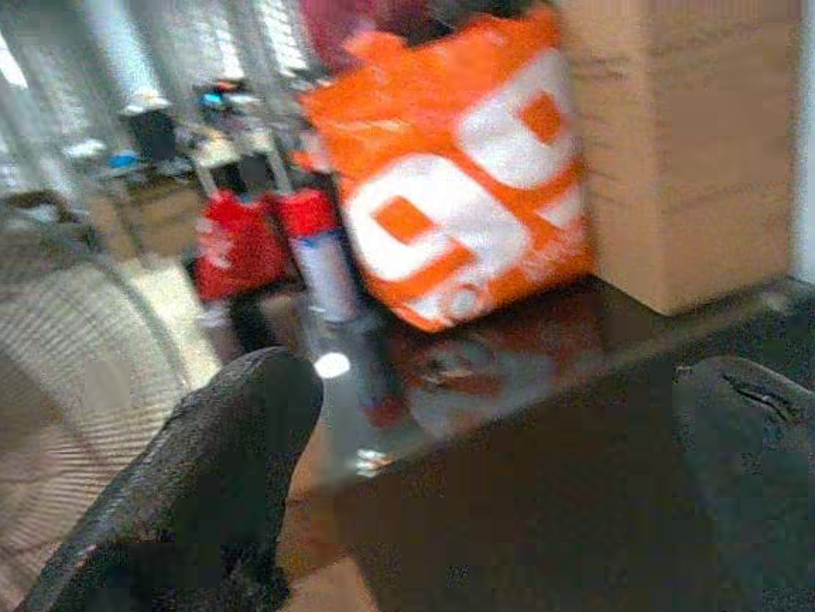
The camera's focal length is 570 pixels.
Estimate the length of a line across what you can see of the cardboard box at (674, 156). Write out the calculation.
True size ≈ 21.0 cm
Endpoints: (586, 156), (793, 156)
Size in pixels = 793 - 586 = 207 px
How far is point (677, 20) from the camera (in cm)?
49.9
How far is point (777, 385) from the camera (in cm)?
7.8
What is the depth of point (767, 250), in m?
0.622
